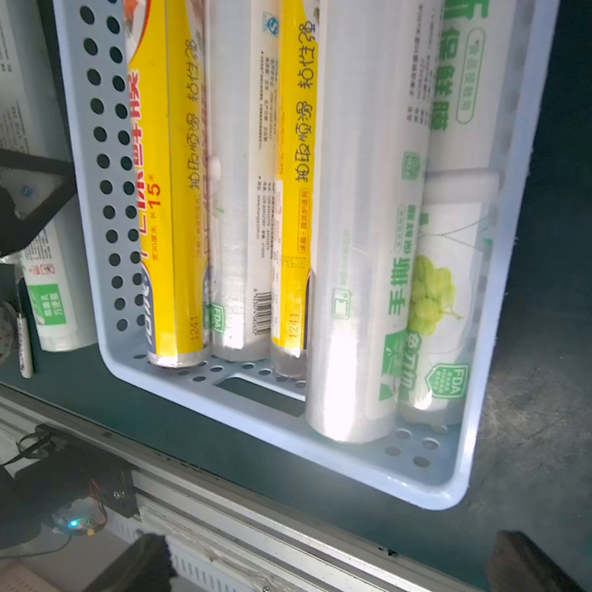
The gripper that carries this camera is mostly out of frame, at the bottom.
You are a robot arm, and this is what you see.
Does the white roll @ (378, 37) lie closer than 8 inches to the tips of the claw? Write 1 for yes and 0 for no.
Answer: 1
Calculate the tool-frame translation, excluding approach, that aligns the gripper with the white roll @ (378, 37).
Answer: right: 0.6 inches / up: 4.6 inches
